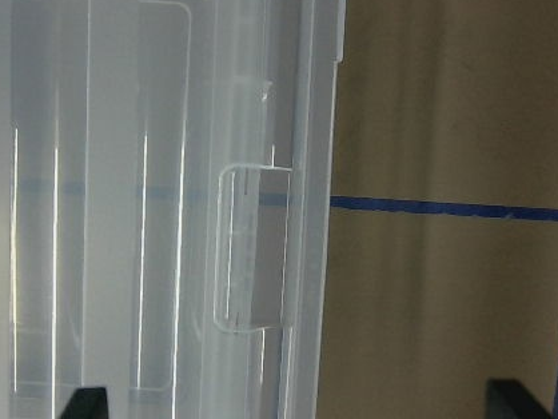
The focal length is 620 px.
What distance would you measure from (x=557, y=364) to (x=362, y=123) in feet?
0.85

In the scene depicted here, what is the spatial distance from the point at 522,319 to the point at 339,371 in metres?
0.16

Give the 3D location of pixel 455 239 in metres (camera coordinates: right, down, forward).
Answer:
(0.142, 0.024, 0.509)

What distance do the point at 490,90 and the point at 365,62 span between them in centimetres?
10.2

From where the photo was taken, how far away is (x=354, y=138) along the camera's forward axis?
0.49 meters

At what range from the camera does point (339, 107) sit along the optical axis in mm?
483

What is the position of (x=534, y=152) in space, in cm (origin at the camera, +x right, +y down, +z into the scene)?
(20.3, -4.5, 50.2)

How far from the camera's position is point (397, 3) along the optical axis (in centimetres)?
47.3

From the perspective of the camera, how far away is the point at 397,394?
52.7cm

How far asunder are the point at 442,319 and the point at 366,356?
69 mm

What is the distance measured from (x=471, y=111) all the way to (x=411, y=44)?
0.07 metres

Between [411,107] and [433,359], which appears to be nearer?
[411,107]

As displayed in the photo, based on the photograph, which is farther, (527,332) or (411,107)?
(527,332)

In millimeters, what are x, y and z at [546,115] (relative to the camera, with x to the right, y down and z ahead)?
(211, -75, 498)

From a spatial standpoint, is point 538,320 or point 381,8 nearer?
point 381,8

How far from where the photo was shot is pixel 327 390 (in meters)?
0.52

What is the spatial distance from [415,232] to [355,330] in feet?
0.30

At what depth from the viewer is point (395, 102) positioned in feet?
1.59

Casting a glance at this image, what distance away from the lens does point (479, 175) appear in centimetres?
50.2

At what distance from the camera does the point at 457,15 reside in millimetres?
479

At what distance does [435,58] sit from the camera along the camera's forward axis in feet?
1.58
